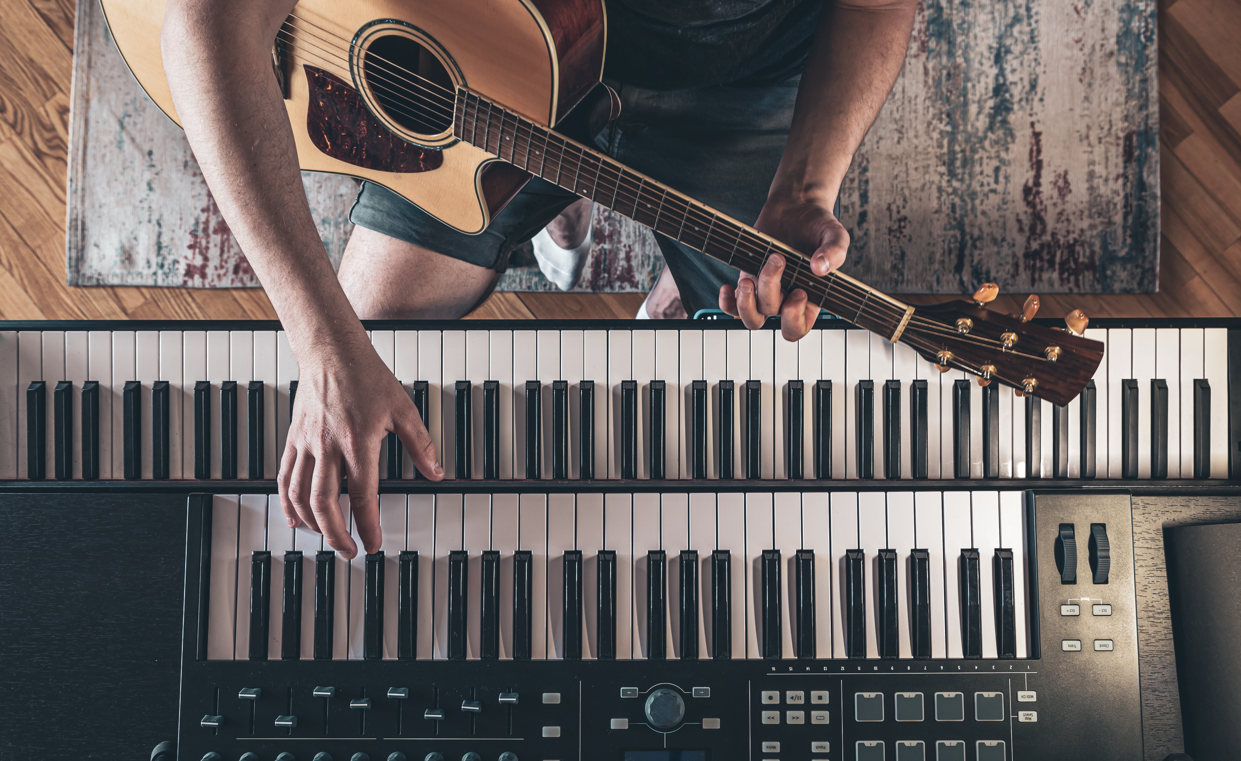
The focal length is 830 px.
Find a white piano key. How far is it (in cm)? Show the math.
Location: (223, 579)
Edges: (221, 659), (225, 494)
Apparent span = sqrt((225 - 221)^2 + (659 - 494)^2) = 165 px
True span: about 13.7 cm
Distance from the camera = focal length * true span / apparent span = 830 * 13.7 / 165 = 68.9 cm
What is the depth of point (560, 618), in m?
0.685
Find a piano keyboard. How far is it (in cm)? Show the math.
Location: (628, 577)
Edges: (212, 584), (1025, 571)
Apparent span = sqrt((1025 - 212)^2 + (584 - 571)^2) = 813 px
True span: about 67.5 cm
Distance from the camera = focal length * true span / apparent span = 830 * 67.5 / 813 = 68.9 cm
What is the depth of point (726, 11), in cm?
75.4
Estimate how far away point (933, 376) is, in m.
0.715
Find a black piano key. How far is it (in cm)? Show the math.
Location: (260, 602)
Edges: (258, 659), (261, 550)
Apparent span = sqrt((261 - 258)^2 + (659 - 550)^2) = 109 px
True span: about 9.0 cm
Distance from the camera = focal length * true span / apparent span = 830 * 9.0 / 109 = 68.5 cm
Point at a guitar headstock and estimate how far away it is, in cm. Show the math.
Location: (1007, 345)
Edges: (910, 323), (1096, 368)
Apparent span = sqrt((1096 - 910)^2 + (368 - 323)^2) = 191 px
True span: about 15.9 cm
Distance from the camera = focal length * true span / apparent span = 830 * 15.9 / 191 = 69.1 cm
